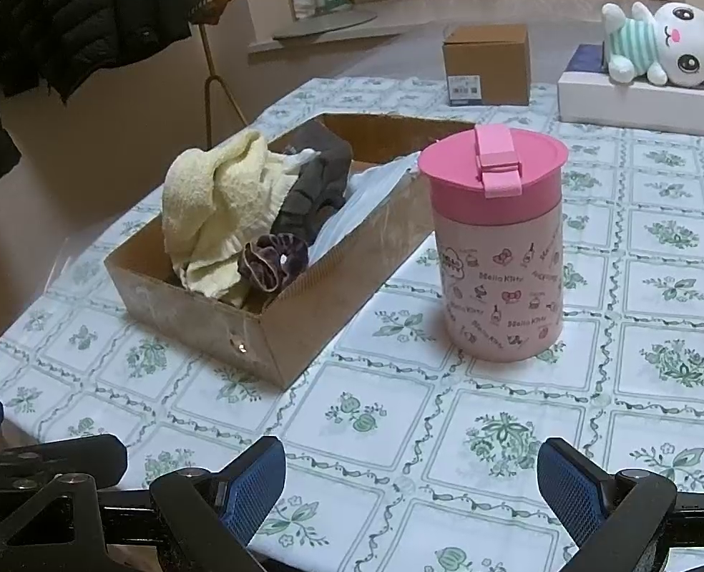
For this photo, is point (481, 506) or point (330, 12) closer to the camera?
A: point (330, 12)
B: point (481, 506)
B
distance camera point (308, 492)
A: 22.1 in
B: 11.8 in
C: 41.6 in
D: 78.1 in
B
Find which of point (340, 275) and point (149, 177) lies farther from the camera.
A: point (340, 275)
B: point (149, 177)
B
